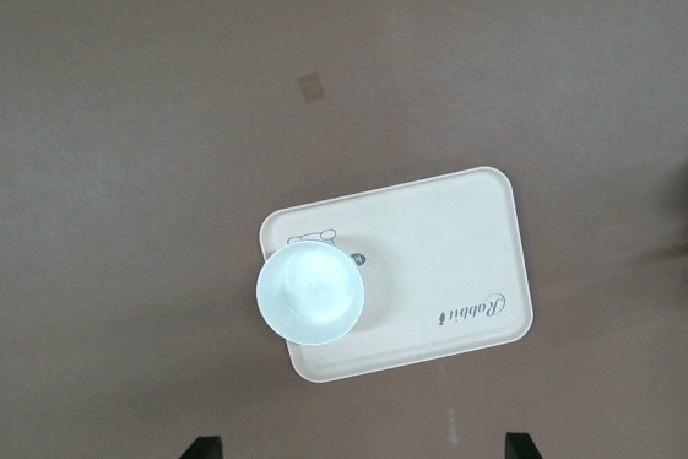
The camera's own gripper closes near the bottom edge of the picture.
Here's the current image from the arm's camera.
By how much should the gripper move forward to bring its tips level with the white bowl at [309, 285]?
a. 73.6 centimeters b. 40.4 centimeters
b

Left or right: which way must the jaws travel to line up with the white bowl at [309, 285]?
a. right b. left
b

